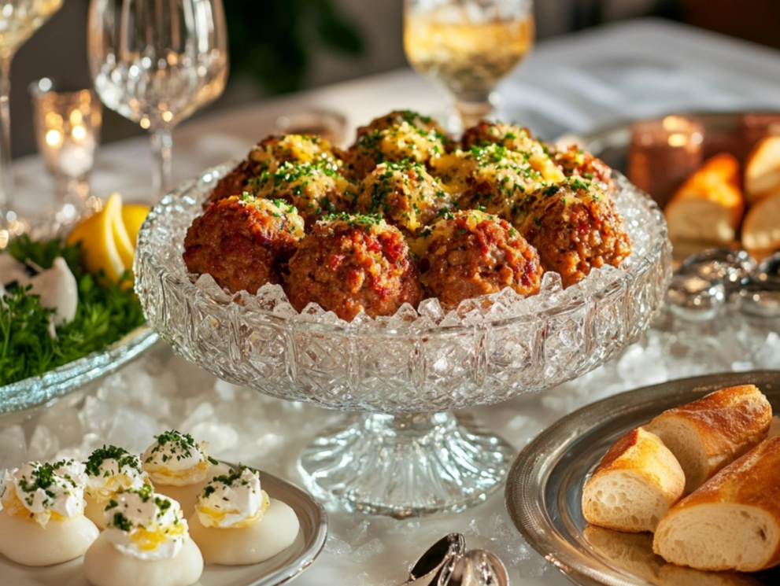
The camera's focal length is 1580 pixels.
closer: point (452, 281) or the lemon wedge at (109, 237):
Point (452, 281).
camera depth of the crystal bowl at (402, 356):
66.7 cm.
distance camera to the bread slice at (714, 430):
69.5 cm.
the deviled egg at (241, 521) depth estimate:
64.5 cm.
